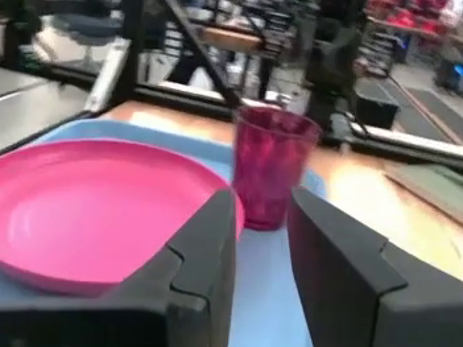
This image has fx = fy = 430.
Along the gripper's forward direction, how far do the fingertips have left to the cup in mm? Roughly is fine.
=> 297
Left/right offset of the cup with respect to the end effector in mm? Roughly is fine.
=> right: 34
